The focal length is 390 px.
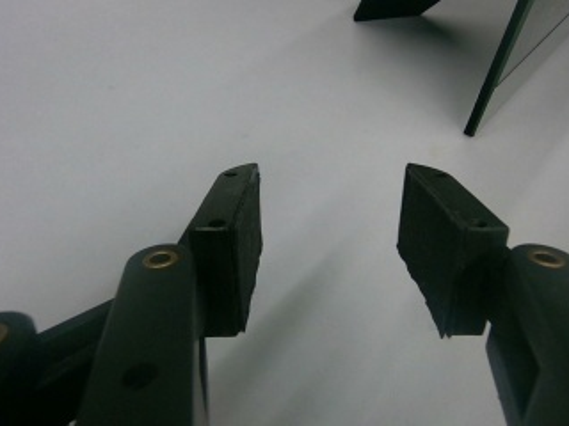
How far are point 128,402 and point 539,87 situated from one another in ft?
0.843

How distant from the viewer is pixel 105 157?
15.7 cm

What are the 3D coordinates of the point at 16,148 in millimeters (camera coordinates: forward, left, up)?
(154, 102, 25)

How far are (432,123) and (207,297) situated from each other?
6.15 inches

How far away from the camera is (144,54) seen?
0.186 m

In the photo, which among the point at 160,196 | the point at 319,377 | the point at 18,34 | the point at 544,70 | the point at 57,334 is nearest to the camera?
the point at 57,334

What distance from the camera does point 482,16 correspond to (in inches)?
9.53

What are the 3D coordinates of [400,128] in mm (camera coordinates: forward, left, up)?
(186, -57, 41)

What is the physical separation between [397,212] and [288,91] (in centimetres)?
7.9

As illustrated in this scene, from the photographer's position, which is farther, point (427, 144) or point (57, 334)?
point (427, 144)

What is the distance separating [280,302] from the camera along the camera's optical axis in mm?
138

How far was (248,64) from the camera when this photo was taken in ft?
0.632

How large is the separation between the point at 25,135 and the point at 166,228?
0.069m

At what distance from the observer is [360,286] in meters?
0.144

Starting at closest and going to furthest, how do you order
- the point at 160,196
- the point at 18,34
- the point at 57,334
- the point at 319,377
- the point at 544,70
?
the point at 57,334 → the point at 319,377 → the point at 160,196 → the point at 18,34 → the point at 544,70

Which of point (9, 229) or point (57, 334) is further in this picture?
point (9, 229)

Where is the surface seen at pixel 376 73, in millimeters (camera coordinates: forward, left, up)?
(203, -49, 74)

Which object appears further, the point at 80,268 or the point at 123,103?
the point at 123,103

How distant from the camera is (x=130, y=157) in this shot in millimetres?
158

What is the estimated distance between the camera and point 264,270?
0.468 ft

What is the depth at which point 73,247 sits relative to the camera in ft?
0.451

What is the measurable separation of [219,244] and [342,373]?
77mm

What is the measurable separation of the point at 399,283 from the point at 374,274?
0.034 feet
